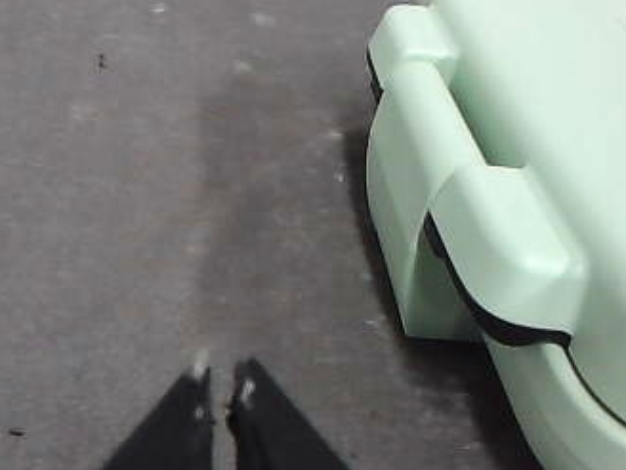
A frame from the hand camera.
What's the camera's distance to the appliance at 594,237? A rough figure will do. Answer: 0.24m.
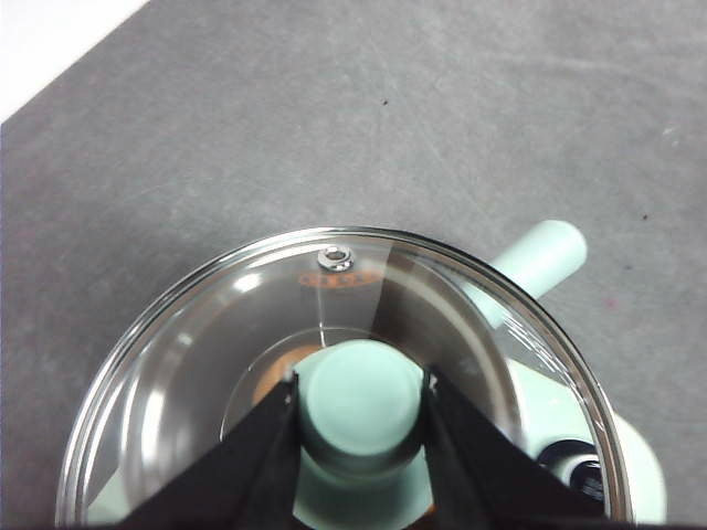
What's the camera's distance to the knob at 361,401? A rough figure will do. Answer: 0.11m.
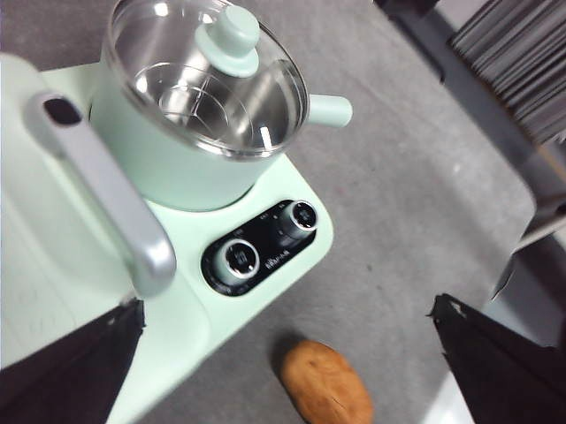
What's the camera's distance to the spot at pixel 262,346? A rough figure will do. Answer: 0.38m.
